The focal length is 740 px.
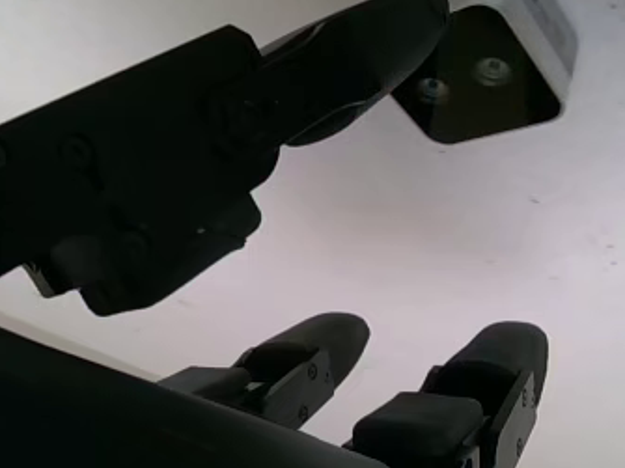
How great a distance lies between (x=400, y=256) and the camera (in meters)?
0.338

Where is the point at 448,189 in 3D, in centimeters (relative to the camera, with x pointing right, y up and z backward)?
(5.2, 1.7, -28.1)

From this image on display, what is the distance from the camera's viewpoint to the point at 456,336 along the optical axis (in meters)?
0.393

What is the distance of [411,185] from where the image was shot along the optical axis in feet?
0.939

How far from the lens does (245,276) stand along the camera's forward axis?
41.7 centimetres

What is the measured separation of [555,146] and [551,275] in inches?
3.38

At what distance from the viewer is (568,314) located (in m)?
0.330

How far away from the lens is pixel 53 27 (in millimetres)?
274

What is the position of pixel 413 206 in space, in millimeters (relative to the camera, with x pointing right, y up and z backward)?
(41, 11, -298)

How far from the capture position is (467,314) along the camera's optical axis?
1.197 feet

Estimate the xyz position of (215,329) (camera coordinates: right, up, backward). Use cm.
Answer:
(-6.7, -6.7, -51.2)

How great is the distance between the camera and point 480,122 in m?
0.207

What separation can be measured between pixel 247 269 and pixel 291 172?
0.370 ft

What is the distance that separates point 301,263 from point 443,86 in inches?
7.60

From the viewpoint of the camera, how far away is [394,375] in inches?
18.83
